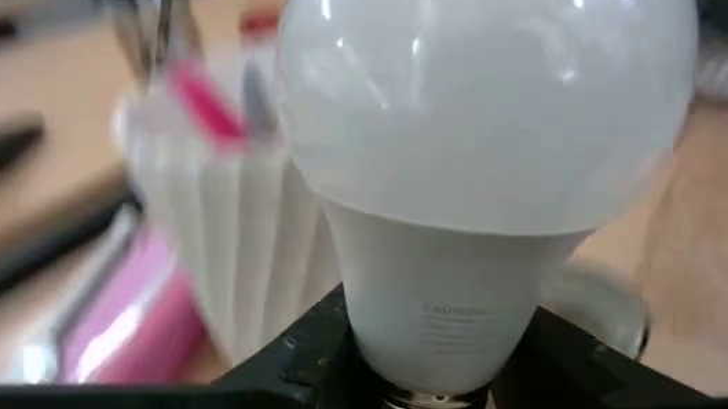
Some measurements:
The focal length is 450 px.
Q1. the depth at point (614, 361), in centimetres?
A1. That's 6.4 cm.

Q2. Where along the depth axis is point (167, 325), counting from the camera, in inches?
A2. That's 8.1 in.

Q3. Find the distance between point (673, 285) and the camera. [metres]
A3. Point (673, 285) sits about 0.219 m away.

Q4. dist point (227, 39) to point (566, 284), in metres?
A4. It's about 0.760 m.

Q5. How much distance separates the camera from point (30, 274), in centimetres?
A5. Point (30, 274) sits about 28.5 cm away.

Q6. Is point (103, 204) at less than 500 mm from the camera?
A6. Yep

